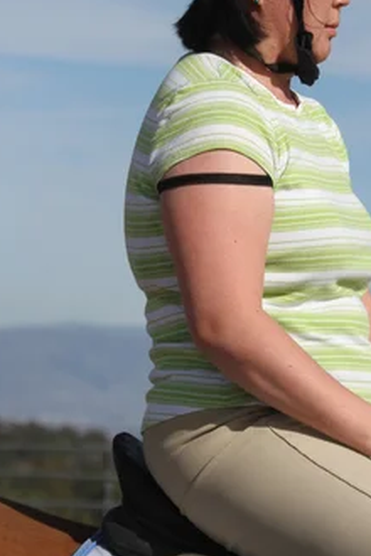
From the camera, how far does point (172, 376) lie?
3335 millimetres

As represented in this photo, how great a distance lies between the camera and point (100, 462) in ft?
57.9

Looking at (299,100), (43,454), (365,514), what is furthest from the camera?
(43,454)

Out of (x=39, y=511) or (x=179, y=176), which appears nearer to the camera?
(x=179, y=176)

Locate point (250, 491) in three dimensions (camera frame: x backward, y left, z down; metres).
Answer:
(-3.14, -0.13, 0.44)

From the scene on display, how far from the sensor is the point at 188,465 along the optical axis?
326 cm

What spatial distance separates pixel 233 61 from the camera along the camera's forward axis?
3502mm

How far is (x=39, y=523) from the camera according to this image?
12.1ft

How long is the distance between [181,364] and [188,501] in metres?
0.29

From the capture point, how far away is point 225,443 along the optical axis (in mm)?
3211

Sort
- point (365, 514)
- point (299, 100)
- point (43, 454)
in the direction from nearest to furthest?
point (365, 514) < point (299, 100) < point (43, 454)

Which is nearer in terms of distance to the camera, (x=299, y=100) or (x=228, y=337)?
(x=228, y=337)

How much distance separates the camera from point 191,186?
10.3 ft

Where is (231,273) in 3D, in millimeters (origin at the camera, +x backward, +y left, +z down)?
(-3072, -93, -9)

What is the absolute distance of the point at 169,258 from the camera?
3.31m

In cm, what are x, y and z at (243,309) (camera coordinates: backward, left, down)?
(-307, -12, 6)

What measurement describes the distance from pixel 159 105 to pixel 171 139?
0.49 feet

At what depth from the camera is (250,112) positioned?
324 cm

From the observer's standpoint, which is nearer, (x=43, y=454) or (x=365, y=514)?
(x=365, y=514)

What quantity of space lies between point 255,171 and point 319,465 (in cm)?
62

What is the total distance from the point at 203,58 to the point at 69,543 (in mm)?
1174

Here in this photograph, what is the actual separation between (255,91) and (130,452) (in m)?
0.88

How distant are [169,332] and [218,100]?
1.70ft
